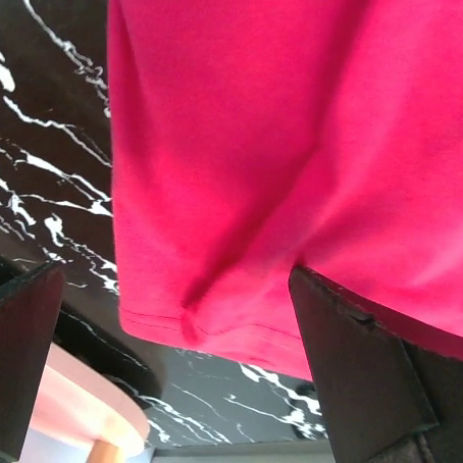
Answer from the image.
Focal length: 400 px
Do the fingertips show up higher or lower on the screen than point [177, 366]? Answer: In the frame, the fingertips appear higher than point [177, 366].
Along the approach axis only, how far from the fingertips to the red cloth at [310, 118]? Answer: 1.5 cm or so.
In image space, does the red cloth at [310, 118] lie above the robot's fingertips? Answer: Yes.
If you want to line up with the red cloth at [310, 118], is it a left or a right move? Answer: right
